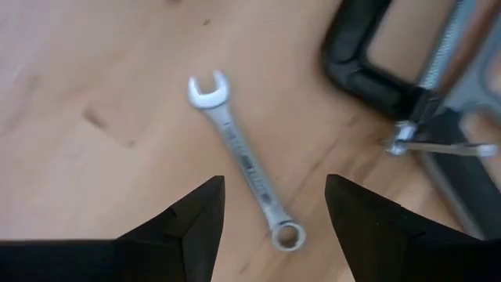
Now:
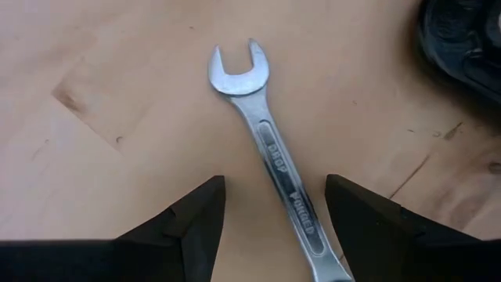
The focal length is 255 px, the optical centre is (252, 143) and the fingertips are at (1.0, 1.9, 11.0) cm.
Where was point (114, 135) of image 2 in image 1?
[128, 140]
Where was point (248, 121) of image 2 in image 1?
[216, 125]
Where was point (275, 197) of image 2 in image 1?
[238, 172]
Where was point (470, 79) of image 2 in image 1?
[355, 88]
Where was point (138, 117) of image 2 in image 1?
[143, 127]
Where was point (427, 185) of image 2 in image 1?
[339, 157]
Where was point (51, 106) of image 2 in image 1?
[80, 124]
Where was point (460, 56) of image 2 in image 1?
[348, 73]
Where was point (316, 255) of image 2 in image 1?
[268, 206]
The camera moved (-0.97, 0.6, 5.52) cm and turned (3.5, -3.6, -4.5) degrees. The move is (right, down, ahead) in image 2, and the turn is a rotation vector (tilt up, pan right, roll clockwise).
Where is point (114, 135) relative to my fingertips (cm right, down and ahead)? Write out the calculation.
Same point in image 1: (128, 140)
Lens distortion: small
Corrected for the turn = (128, 140) rotated by (-3.5, 3.6, 4.5) degrees = (147, 147)
Shift in x = 147 - 114 = 33 px
Pixels from centre = 147 - 252 = -105 px
Depth = (focal length * move right - pixels from centre * move ahead) / shift = (255 * (-0.97) - (-105) * 5.52) / 33 = (-247.35 - (-579.6)) / 33 = 332.25 / 33 = 10.1 cm
Right of the camera = (x - centre x) * depth / focal length = (114 - 252) * 10.1 / 255 = -5.5 cm
Down from the camera = (y - centre y) * depth / focal length = (135 - 143) * 10.1 / 255 = -0.3 cm
Offset = (right, down, depth) - fingertips = (-5.5, -0.3, 10.1) - (1.0, 1.9, 11.0) = (-6.5, -2.2, -0.9) cm
Between the fingers? no
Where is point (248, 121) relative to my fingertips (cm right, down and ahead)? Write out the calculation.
Same point in image 1: (216, 125)
Lens distortion: small
Corrected for the turn = (216, 125) rotated by (-3.5, 3.6, 4.5) degrees = (233, 139)
Shift in y = 139 - 121 = 18 px
Pixels from centre = 139 - 143 = -4 px
Depth = (focal length * move down - pixels from centre * move ahead) / shift = (255 * 0.6 - (-4) * 5.52) / 18 = (153 - (-22.08)) / 18 = 175.08 / 18 = 9.7 cm
Right of the camera = (x - centre x) * depth / focal length = (248 - 252) * 9.7 / 255 = -0.2 cm
Down from the camera = (y - centre y) * depth / focal length = (121 - 143) * 9.7 / 255 = -0.8 cm
Offset = (right, down, depth) - fingertips = (-0.2, -0.8, 9.7) - (1.0, 1.9, 11.0) = (-1.2, -2.7, -1.3) cm
Between the fingers? no
